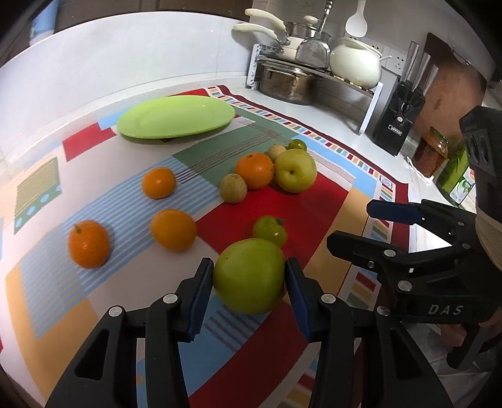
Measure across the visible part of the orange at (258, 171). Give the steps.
True size ≈ 3.8 cm
Edge pixels: (245, 156), (268, 184)
Size in the image = √((268 - 245)² + (184 - 156)²) = 36 px
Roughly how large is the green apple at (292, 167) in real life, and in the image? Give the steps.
True size ≈ 4.6 cm
Edge pixels: (282, 153), (307, 188)
Size in the image = √((307 - 282)² + (188 - 153)²) = 43 px
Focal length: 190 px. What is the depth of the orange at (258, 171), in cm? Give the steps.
Distance from the camera = focal length · true size / size in the image = 190 · 3.8 / 36 = 20.1 cm
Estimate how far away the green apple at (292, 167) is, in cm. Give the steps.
Distance from the camera = focal length · true size / size in the image = 190 · 4.6 / 43 = 20.3 cm
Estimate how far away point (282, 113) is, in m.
0.419
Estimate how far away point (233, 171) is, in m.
0.231
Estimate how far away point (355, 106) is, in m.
0.544
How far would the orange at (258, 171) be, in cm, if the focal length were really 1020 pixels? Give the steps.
Distance from the camera = focal length · true size / size in the image = 1020 · 3.8 / 36 = 107.7 cm
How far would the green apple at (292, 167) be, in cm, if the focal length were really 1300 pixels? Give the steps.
Distance from the camera = focal length · true size / size in the image = 1300 · 4.6 / 43 = 139.1 cm
